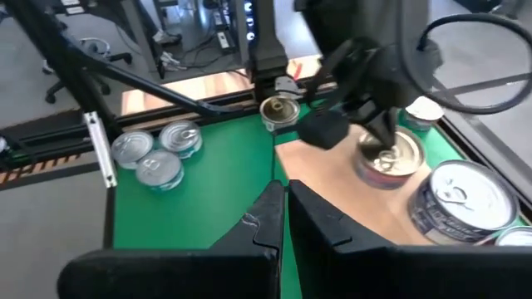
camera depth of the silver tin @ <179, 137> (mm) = 589
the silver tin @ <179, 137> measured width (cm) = 9.3
